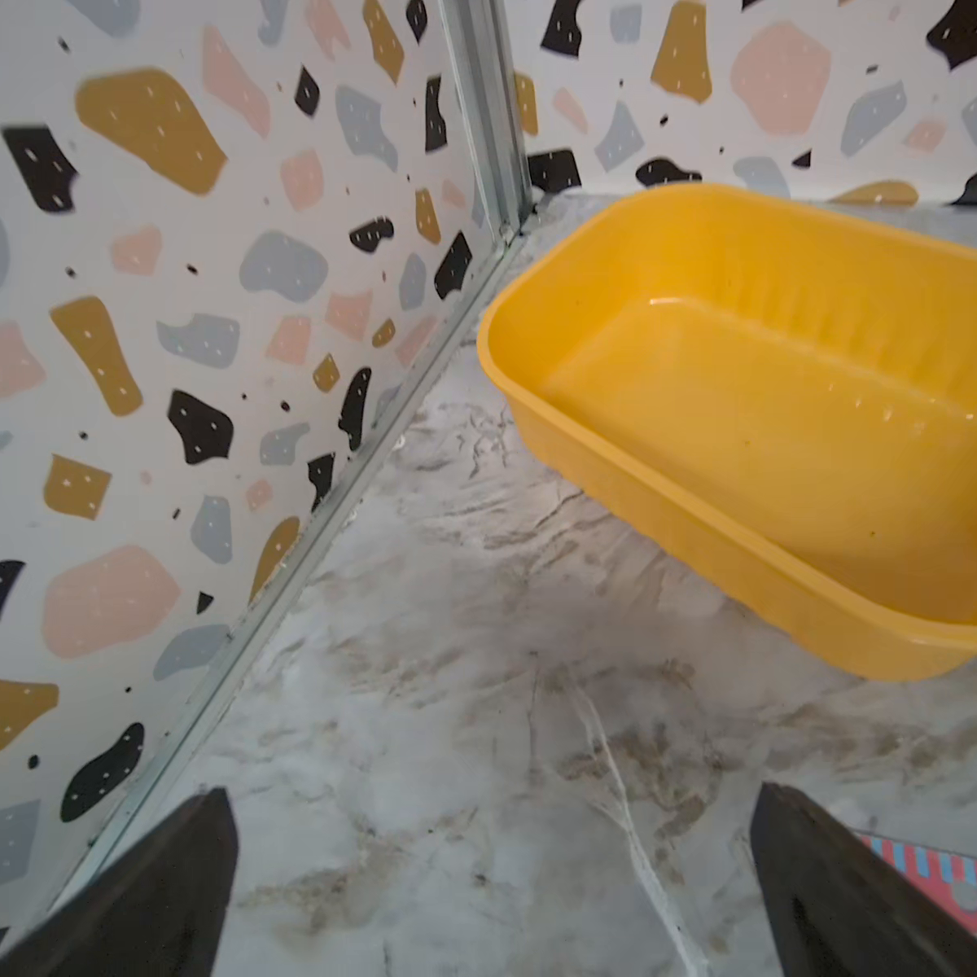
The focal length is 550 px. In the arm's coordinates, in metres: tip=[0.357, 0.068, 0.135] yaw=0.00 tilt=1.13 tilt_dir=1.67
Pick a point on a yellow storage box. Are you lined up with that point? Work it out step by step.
Yellow storage box: at (823, 441)
Spot straight below the gripper: (562, 890)
Gap right in the picture ~ 0.139 m
Gap up in the picture ~ 0.168 m
Picture right, in the arm's axes = (cos(yaw), sin(yaw)) = (cos(0.00), sin(0.00)) = (1.000, 0.000)
Picture up, in the arm's axes = (-sin(yaw), cos(yaw)) = (0.000, 1.000)
Move = gap right * picture right + gap up * picture up = 0.139 * (1.000, 0.000) + 0.168 * (0.000, 1.000) = (0.139, 0.168) m
New position = tip + move = (0.357, 0.068) + (0.139, 0.168) = (0.496, 0.236) m
Length of the move = sqrt(0.139**2 + 0.168**2) = 0.218 m
Lined up (within 0.02 m)? 0.218 >= 0.02, so no
